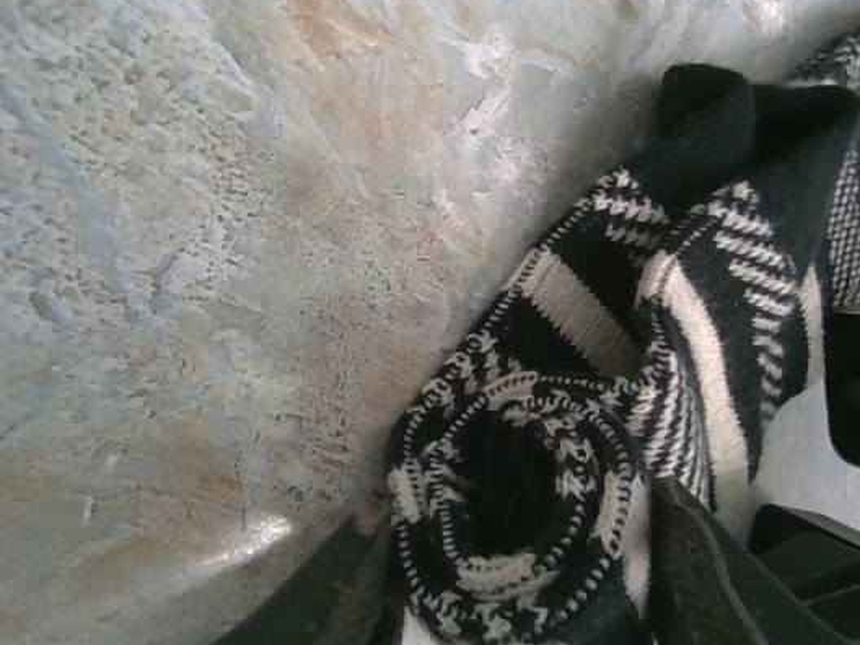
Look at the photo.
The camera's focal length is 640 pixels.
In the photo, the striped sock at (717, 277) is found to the right of the gripper.
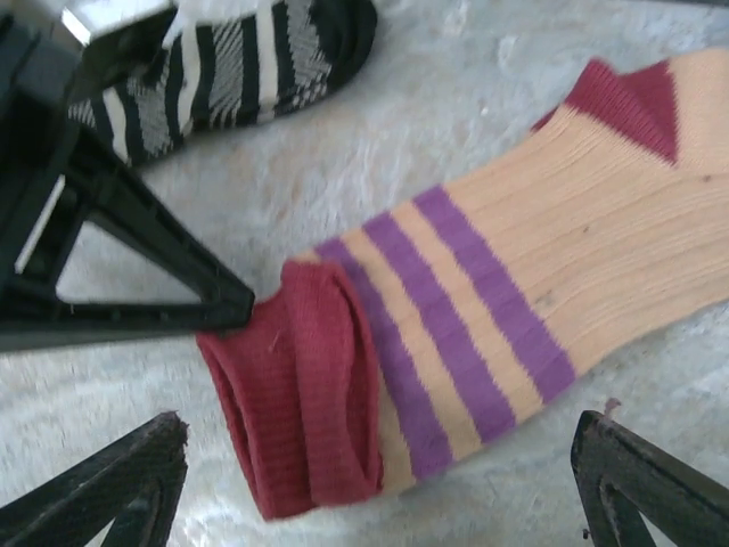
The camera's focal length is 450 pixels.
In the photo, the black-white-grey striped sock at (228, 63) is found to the left of the gripper.
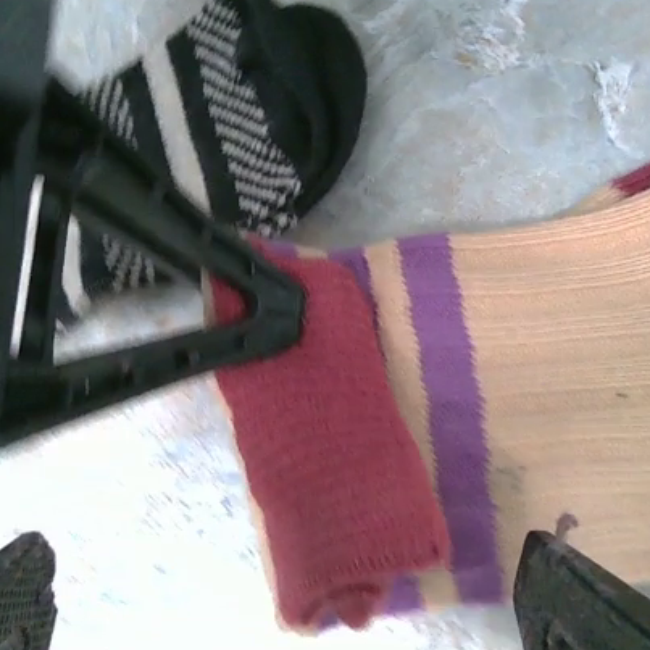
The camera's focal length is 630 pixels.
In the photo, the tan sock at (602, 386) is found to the right of the gripper.
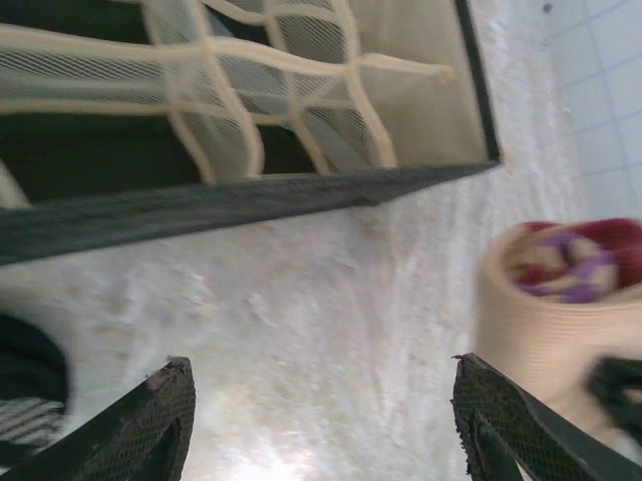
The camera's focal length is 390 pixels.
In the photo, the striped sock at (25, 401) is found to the left of the gripper.
